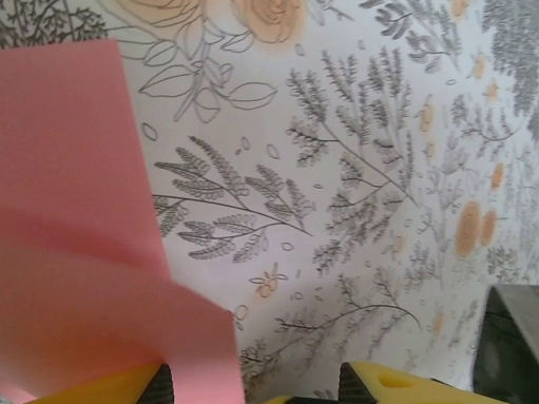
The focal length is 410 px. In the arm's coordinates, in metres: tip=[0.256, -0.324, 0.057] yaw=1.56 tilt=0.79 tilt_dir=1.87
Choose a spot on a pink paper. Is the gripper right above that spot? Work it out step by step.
Pink paper: pixel (27, 173)
Going straight down, the gripper lands at: (156, 320)
Offset right in the image: about -0.031 m
Offset up in the image: about 0.047 m
Image right, in the arm's axes = (cos(yaw), sin(yaw)) = (cos(1.56), sin(1.56)) = (0.011, 1.000)
Image up, in the arm's axes = (-sin(yaw), cos(yaw)) = (-1.000, 0.011)
Move = offset right * image right + offset up * image up = -0.031 * (0.011, 1.000) + 0.047 * (-1.000, 0.011) = (-0.047, -0.030) m
New position = tip + move = (0.256, -0.324) + (-0.047, -0.030) = (0.209, -0.354) m
Distance to move = sqrt((-0.047)^2 + (-0.030)^2) = 0.056 m
Lined up (within 0.02 m)? 0.056 >= 0.02, so no
